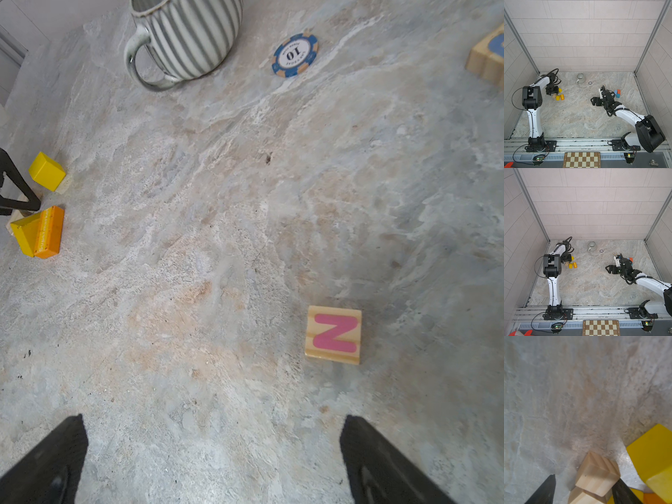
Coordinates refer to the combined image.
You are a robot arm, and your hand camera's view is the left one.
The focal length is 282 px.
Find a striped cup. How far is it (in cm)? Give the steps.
Position in the image: (185, 35)
Endpoints: (126, 45), (232, 45)
Span in pixels = 232 − 126 = 106 px
Physical span ≈ 10.0 cm
Distance = focal length × physical span ÷ span in pixels = 282 × 10.0 ÷ 106 = 26.6 cm
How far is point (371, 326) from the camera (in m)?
0.173
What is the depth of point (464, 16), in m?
0.195
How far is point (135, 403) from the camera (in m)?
0.239
